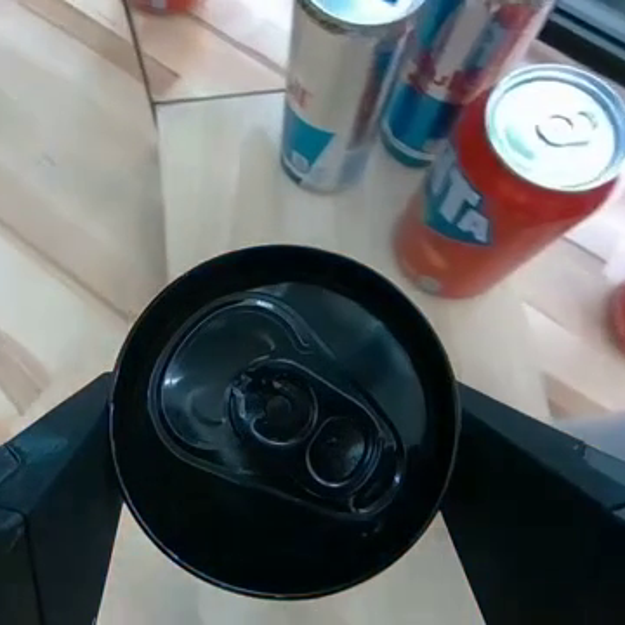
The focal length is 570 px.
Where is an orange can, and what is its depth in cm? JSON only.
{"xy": [523, 174], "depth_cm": 20.4}
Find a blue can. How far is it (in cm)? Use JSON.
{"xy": [473, 32], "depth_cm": 23.8}
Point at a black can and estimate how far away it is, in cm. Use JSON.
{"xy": [287, 410], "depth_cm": 8.9}
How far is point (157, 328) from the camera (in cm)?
9.3
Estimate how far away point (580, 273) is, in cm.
36.5
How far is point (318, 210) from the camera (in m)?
0.34
